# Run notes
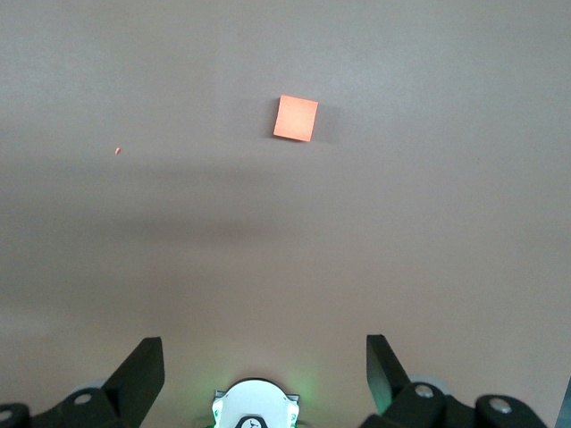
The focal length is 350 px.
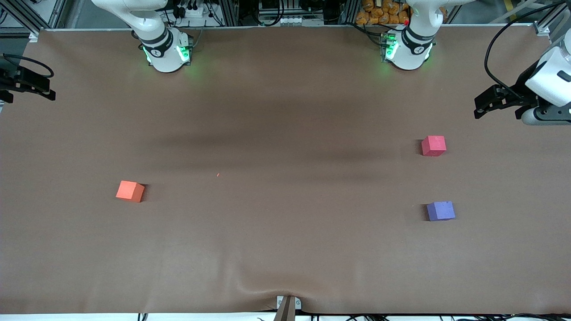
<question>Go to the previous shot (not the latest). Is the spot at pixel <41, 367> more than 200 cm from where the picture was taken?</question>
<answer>no</answer>
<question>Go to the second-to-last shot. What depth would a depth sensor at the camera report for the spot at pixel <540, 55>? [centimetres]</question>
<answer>Estimated at 56.3 cm.</answer>
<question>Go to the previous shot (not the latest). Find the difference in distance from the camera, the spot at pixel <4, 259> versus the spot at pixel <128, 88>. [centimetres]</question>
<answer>The spot at pixel <4, 259> is 9.4 cm farther back.</answer>
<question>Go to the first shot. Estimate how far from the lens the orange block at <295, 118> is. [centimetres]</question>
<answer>About 56.3 cm from the camera.</answer>
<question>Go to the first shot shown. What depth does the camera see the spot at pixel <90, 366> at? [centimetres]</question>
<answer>Its depth is about 75.1 cm.</answer>
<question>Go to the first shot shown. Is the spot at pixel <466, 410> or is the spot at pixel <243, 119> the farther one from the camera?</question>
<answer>The more distant is the spot at pixel <243, 119>.</answer>
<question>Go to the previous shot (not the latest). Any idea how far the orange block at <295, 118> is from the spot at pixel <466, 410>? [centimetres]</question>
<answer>Somewhere around 51.0 cm.</answer>
